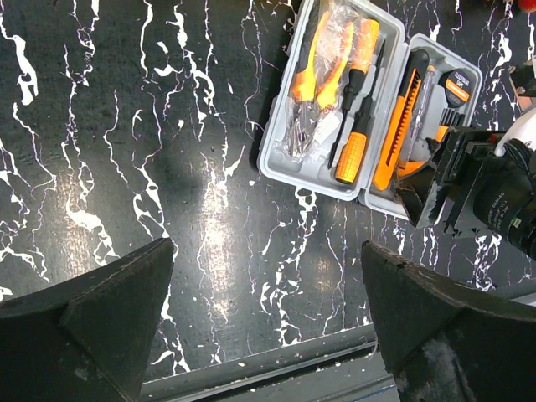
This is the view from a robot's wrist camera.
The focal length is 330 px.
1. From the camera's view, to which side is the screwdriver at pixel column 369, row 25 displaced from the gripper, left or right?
Right
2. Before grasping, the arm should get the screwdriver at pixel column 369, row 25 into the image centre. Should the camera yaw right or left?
Right
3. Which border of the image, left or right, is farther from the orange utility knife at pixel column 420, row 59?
Left
